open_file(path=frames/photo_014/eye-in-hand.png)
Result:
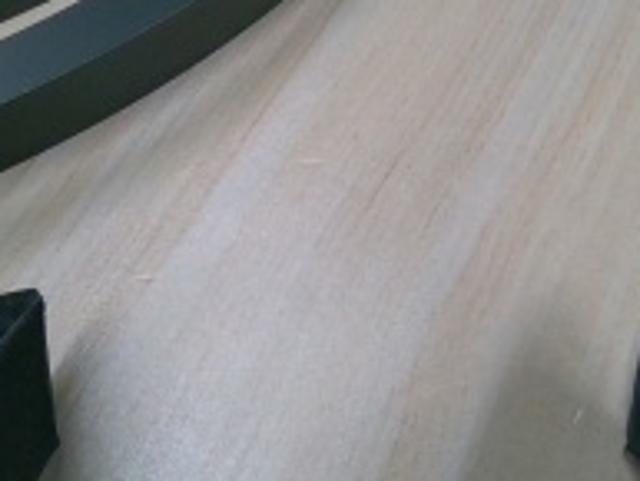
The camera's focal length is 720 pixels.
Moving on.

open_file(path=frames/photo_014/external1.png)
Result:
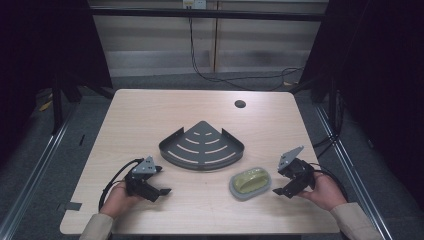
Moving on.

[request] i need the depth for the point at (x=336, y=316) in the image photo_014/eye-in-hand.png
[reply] It's about 11.1cm away.
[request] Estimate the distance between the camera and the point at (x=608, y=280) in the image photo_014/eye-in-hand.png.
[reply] 11.8cm, roughly.
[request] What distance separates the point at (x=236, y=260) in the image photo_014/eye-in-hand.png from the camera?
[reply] I'd say 11.5cm.
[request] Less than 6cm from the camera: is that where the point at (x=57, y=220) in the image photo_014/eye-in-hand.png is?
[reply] No
